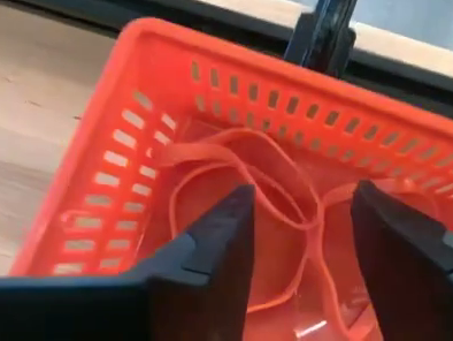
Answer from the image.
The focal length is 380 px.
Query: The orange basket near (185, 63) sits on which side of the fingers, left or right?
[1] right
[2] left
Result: 2
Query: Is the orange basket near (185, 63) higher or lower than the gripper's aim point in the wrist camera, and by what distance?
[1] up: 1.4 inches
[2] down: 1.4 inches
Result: 1
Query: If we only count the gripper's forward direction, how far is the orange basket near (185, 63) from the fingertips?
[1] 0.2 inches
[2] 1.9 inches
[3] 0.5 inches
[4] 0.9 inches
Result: 4
